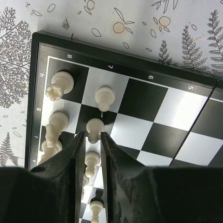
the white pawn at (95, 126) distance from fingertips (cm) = 1.1
